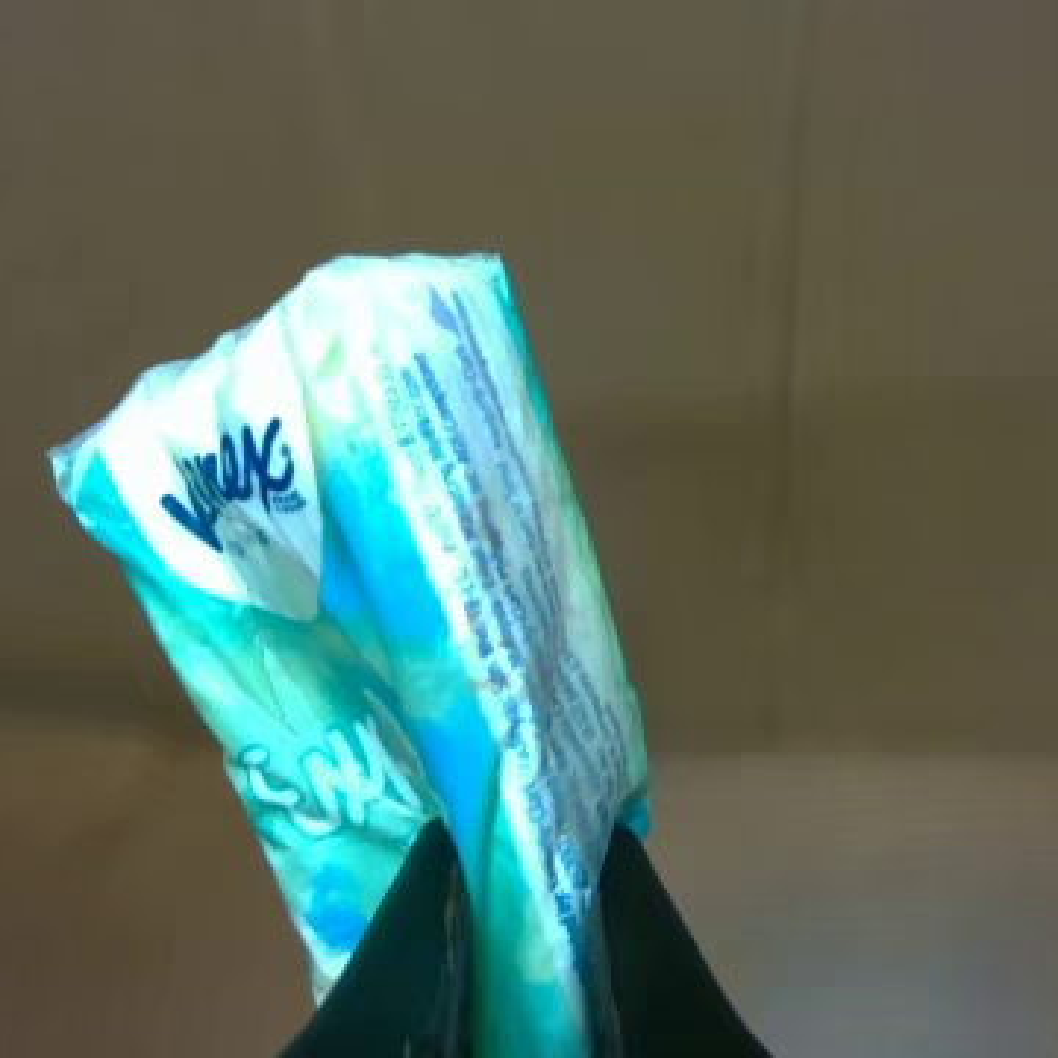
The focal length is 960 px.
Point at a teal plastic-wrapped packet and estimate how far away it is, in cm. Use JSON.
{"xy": [321, 486], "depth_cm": 7.7}
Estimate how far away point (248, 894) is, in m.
0.510
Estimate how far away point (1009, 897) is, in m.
0.441
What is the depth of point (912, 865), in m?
0.459
